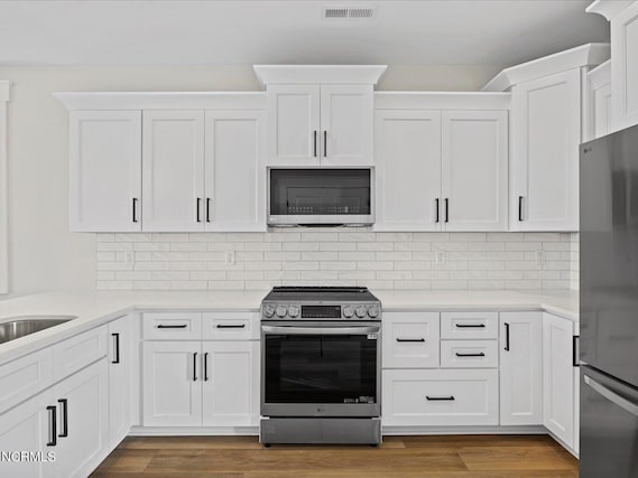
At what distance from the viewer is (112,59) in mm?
3836

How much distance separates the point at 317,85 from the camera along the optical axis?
352 centimetres

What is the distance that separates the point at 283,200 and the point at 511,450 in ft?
6.78

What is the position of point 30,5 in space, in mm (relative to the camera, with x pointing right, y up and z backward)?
(-1598, 1299, -2952)

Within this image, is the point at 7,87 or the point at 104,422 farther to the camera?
the point at 7,87

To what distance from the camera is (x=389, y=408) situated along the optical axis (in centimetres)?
327

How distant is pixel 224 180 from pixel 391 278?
1.40 meters

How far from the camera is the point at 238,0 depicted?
2.91 metres

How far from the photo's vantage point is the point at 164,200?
11.9ft

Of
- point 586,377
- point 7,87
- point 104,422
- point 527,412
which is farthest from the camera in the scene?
point 7,87

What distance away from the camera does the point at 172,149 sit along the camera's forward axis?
11.9 ft

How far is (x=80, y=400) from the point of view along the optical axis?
2453 mm

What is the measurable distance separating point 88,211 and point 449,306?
96.7 inches

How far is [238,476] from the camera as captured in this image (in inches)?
111

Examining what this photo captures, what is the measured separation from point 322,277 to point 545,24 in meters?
2.19

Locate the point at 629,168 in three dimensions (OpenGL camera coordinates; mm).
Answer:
(1063, 242, -1842)

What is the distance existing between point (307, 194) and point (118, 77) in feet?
5.68

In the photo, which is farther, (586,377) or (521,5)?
(521,5)

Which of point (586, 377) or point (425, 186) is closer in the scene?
point (586, 377)

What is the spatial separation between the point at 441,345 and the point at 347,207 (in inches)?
41.6

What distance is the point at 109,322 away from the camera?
2.86m

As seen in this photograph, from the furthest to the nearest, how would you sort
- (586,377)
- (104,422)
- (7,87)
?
(7,87), (104,422), (586,377)

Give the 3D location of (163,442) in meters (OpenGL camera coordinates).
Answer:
(-0.95, -1.25, -3.27)
